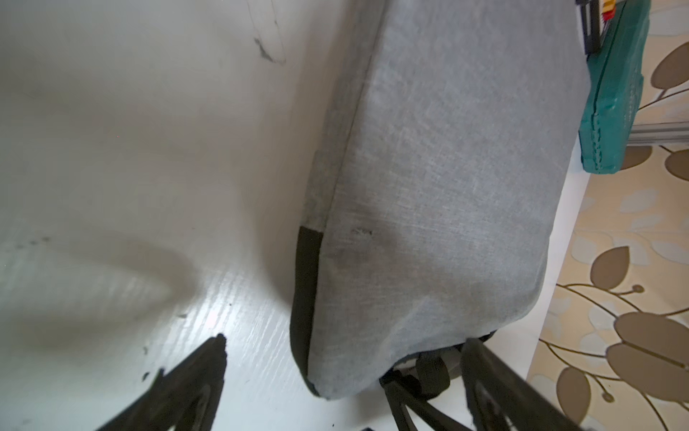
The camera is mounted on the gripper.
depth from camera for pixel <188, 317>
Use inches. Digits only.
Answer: 4.4
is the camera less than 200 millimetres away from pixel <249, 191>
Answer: Yes.
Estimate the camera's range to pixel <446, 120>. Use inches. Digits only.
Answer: 4.8
